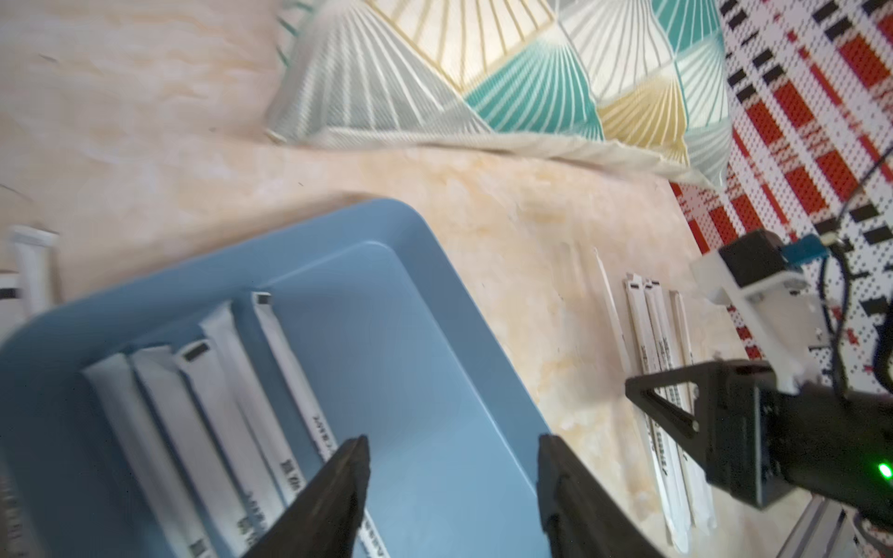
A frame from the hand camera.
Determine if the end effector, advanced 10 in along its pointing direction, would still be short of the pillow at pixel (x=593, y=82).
No

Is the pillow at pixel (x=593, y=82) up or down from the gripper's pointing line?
Up

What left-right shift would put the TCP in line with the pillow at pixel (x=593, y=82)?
96 mm to the right

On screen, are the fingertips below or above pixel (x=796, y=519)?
Above

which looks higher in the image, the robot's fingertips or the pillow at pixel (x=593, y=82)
The pillow at pixel (x=593, y=82)

